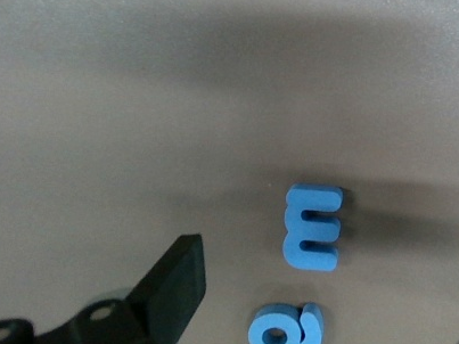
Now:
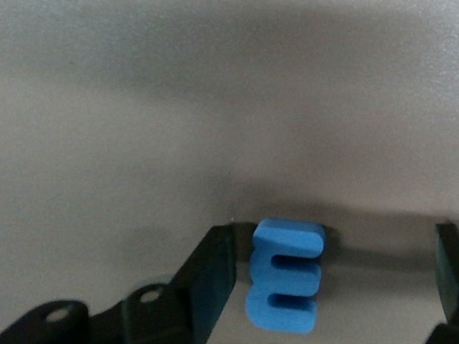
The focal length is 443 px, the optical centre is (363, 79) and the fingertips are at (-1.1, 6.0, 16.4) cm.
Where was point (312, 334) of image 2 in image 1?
[336, 272]
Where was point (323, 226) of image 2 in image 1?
[341, 188]
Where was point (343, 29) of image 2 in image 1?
[349, 32]
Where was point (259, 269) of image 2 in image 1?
[292, 221]
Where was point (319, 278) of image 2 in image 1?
[339, 228]
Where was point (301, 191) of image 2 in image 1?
[322, 162]
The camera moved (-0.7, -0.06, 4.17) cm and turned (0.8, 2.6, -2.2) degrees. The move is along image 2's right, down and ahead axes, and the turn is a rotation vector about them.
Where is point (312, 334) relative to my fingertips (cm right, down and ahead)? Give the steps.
Same point in image 1: (336, 272)
Lens distortion: small
With the camera's turn undone = (336, 272) rotated by (-0.8, -2.6, 2.2) degrees = (308, 279)
Parallax in y = 279 - 334 = -55 px
Pixels from centre = 279 - 79 = 200 px
Depth = (focal length * move down - pixels from centre * move ahead) / parallax = (443 * (-0.06) - 200 * 4.17) / (-55) = (-26.58 - 834) / (-55) = -860.58 / (-55) = 15.6 cm
Right of the camera ~ -1.8 cm
Down from the camera ~ 9.1 cm
From the fingertips = (right, down, depth) - fingertips = (-1.8, 9.1, 15.6) - (-1.1, 6.0, 16.4) = (-0.7, 3.1, -0.8) cm
Would the fingertips close on that exact spot? no
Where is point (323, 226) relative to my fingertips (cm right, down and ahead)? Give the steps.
Same point in image 1: (341, 188)
Lens distortion: small
With the camera's turn undone = (341, 188) rotated by (-0.8, -2.6, 2.2) degrees = (316, 194)
Parallax in y = 194 - 226 = -32 px
Pixels from centre = 194 - 79 = 115 px
Depth = (focal length * move down - pixels from centre * move ahead) / parallax = (443 * (-0.06) - 115 * 4.17) / (-32) = (-26.58 - 479.55) / (-32) = -506.13 / (-32) = 15.8 cm
Right of the camera = (x - centre x) * depth / focal length = (323 - 363) * 15.8 / 443 = -1.4 cm
Down from the camera = (y - centre y) * depth / focal length = (226 - 79) * 15.8 / 443 = 5.2 cm
From the fingertips = (right, down, depth) - fingertips = (-1.4, 5.2, 15.8) - (-1.1, 6.0, 16.4) = (-0.3, -0.8, -0.6) cm
Would the fingertips close on that exact spot? yes
